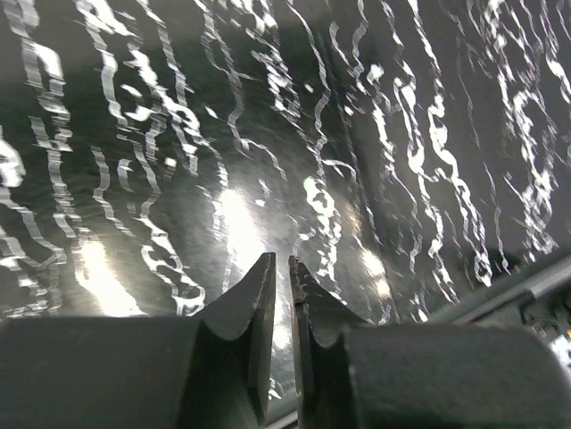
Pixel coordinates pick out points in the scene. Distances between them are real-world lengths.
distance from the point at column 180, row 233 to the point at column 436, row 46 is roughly 355 millimetres
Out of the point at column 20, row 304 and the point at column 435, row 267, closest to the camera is the point at column 20, row 304.
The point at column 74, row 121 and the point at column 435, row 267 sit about 402 millimetres from each other.
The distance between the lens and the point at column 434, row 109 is 403 millimetres.
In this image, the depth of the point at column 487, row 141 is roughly 431 millimetres.
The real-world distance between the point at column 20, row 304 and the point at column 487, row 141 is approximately 519 millimetres.
